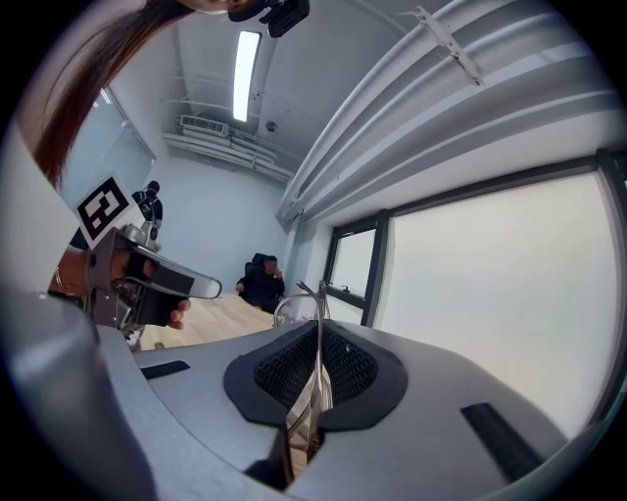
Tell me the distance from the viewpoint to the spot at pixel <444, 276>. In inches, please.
Looks like 29.8 inches.
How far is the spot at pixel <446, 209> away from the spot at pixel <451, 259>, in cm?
About 35.6 centimeters apart.
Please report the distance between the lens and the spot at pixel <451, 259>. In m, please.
The depth is 0.739 meters.
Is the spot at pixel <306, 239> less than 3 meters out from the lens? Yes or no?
Yes.
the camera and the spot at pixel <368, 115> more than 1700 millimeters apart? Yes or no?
No.
